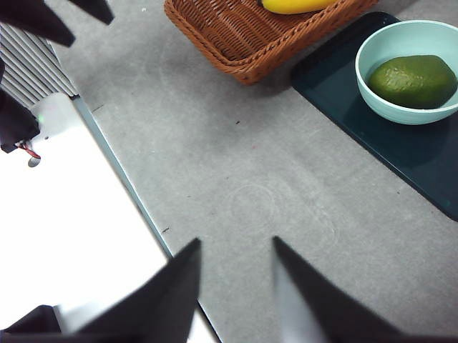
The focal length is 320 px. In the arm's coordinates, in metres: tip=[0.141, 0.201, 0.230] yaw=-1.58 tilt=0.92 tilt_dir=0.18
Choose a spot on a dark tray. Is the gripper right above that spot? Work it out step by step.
Dark tray: at (420, 153)
Spot straight below the gripper: (287, 313)
Gap right in the picture: about 0.150 m
Gap up in the picture: about 0.150 m
Picture right, in the arm's axes = (cos(yaw), sin(yaw)) = (cos(-1.58), sin(-1.58)) = (-0.009, -1.000)
Picture up, in the arm's axes = (-sin(yaw), cos(yaw)) = (1.000, -0.009)
Move = gap right * picture right + gap up * picture up = 0.150 * (-0.009, -1.000) + 0.150 * (1.000, -0.009) = (0.149, -0.151) m
New position = tip + move = (0.141, 0.201) + (0.149, -0.151) = (0.290, 0.050) m
Length of the move = sqrt(0.149^2 + (-0.151)^2) = 0.212 m
Lined up (within 0.02 m)? 0.212 >= 0.02, so no
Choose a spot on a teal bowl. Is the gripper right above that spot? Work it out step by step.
Teal bowl: at (411, 37)
Spot straight below the gripper: (287, 313)
Gap right in the picture: about 0.161 m
Gap up in the picture: about 0.271 m
Picture right, in the arm's axes = (cos(yaw), sin(yaw)) = (cos(-1.58), sin(-1.58)) = (-0.009, -1.000)
Picture up, in the arm's axes = (-sin(yaw), cos(yaw)) = (1.000, -0.009)
Move = gap right * picture right + gap up * picture up = 0.161 * (-0.009, -1.000) + 0.271 * (1.000, -0.009) = (0.270, -0.163) m
New position = tip + move = (0.141, 0.201) + (0.270, -0.163) = (0.411, 0.038) m
Length of the move = sqrt(0.270^2 + (-0.163)^2) = 0.315 m
Lined up (within 0.02 m)? 0.315 >= 0.02, so no
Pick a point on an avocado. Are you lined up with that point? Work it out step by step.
Avocado: at (420, 81)
Spot straight below the gripper: (287, 313)
Gap right in the picture: about 0.152 m
Gap up in the picture: about 0.203 m
Picture right, in the arm's axes = (cos(yaw), sin(yaw)) = (cos(-1.58), sin(-1.58)) = (-0.009, -1.000)
Picture up, in the arm's axes = (-sin(yaw), cos(yaw)) = (1.000, -0.009)
Move = gap right * picture right + gap up * picture up = 0.152 * (-0.009, -1.000) + 0.203 * (1.000, -0.009) = (0.202, -0.154) m
New position = tip + move = (0.141, 0.201) + (0.202, -0.154) = (0.343, 0.047) m
Length of the move = sqrt(0.202^2 + (-0.154)^2) = 0.254 m
Lined up (within 0.02 m)? 0.254 >= 0.02, so no
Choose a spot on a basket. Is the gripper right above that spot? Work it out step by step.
Basket: at (245, 39)
Spot straight below the gripper: (287, 313)
Gap right in the picture: about -0.029 m
Gap up in the picture: about 0.354 m
Picture right, in the arm's axes = (cos(yaw), sin(yaw)) = (cos(-1.58), sin(-1.58)) = (-0.009, -1.000)
Picture up, in the arm's axes = (-sin(yaw), cos(yaw)) = (1.000, -0.009)
Move = gap right * picture right + gap up * picture up = -0.029 * (-0.009, -1.000) + 0.354 * (1.000, -0.009) = (0.354, 0.026) m
New position = tip + move = (0.141, 0.201) + (0.354, 0.026) = (0.495, 0.227) m
Length of the move = sqrt(0.354^2 + 0.026^2) = 0.355 m
Lined up (within 0.02 m)? 0.355 >= 0.02, so no
